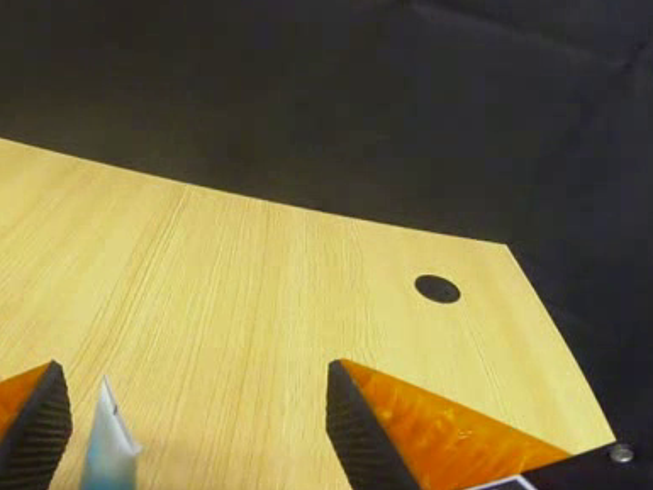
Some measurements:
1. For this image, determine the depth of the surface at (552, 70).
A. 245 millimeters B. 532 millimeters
B.
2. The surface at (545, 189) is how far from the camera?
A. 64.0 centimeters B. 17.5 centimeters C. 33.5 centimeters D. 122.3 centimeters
A.
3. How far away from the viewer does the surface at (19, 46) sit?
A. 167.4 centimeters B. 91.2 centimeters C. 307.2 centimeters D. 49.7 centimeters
D.
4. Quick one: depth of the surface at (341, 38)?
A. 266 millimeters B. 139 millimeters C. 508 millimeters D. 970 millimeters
C.
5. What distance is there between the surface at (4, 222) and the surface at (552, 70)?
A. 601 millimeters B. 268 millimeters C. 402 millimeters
A.
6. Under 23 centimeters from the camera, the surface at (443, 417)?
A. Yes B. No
A.
